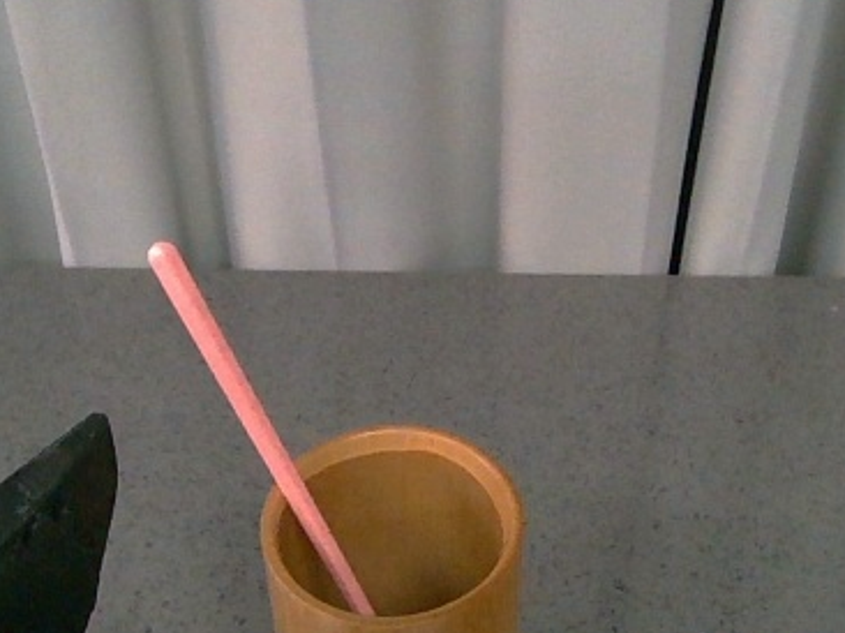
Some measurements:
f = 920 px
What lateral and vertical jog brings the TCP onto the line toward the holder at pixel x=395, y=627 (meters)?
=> 0.010 m left; 0.144 m down
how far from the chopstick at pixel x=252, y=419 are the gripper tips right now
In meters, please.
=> 0.163 m
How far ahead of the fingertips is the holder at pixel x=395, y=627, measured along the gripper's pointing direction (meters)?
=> 0.084 m
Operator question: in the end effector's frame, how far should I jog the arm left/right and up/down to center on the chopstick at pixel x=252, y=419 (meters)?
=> 0.050 m left; 0.101 m down
